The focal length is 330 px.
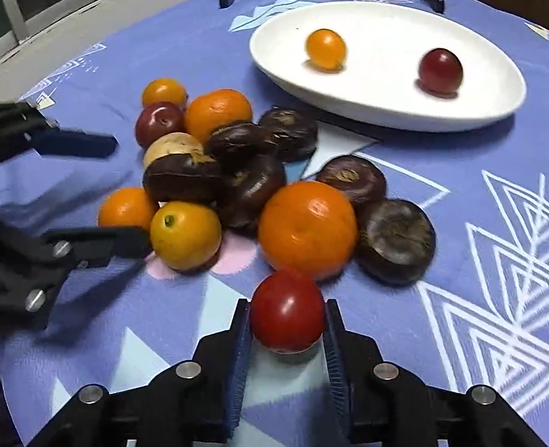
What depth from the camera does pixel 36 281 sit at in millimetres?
100

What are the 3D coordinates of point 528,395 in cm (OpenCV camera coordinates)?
(11.6, 7.9, 10.1)

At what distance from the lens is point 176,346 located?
0.139 m

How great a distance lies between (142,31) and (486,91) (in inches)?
19.56

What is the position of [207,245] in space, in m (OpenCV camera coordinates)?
(-0.031, 0.010, 0.151)

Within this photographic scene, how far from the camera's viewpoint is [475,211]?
16.8cm

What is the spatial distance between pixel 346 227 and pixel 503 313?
9.4 cm

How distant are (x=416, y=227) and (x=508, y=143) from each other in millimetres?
143

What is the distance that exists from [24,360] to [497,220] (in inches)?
11.41

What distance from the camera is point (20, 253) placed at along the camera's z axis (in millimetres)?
102

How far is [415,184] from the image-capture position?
18.6 cm

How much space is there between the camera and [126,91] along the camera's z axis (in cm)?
30.4

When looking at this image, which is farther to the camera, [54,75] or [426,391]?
[54,75]

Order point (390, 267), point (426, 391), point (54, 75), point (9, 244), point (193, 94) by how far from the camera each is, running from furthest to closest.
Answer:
point (54, 75) → point (193, 94) → point (390, 267) → point (9, 244) → point (426, 391)

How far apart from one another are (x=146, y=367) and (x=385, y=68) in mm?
298

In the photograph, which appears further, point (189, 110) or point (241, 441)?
point (189, 110)

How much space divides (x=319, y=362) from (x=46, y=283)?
0.116 metres

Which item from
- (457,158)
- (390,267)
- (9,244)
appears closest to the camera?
(9,244)

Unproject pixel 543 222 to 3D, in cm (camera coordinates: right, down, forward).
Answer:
(17.1, -0.1, 15.6)

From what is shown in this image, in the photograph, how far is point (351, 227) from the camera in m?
0.138

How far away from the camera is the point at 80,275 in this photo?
0.168 metres

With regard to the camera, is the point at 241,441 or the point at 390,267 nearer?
the point at 241,441

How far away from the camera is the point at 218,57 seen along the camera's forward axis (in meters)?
0.326
